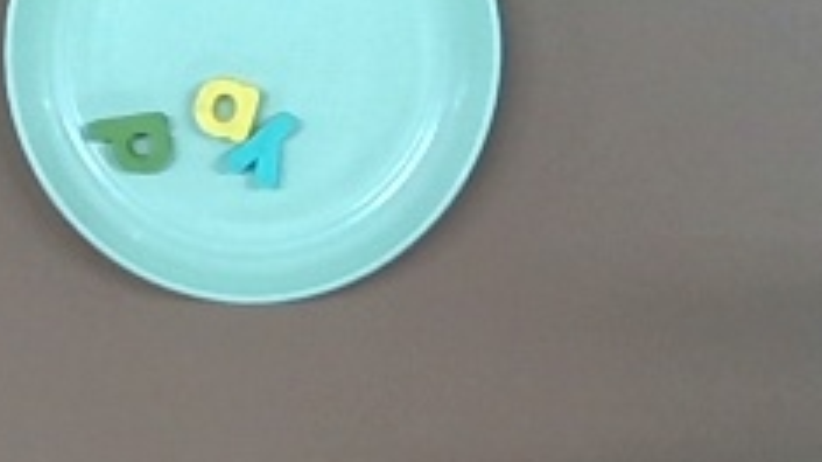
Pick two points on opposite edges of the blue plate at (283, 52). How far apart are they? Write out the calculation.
Actual size: about 19.6 cm
Opposite edges: (8, 52), (498, 52)
Apparent size = 498 - 8 = 490 px
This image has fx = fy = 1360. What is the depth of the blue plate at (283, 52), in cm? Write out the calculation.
Depth = focal length * actual size / apparent size = 1360 * 19.6 / 490 = 54.4 cm
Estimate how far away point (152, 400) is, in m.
0.604
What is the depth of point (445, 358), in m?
0.596
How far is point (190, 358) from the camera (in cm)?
59.9
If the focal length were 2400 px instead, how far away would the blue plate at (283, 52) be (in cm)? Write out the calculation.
Depth = focal length * actual size / apparent size = 2400 * 19.6 / 490 = 96.0 cm
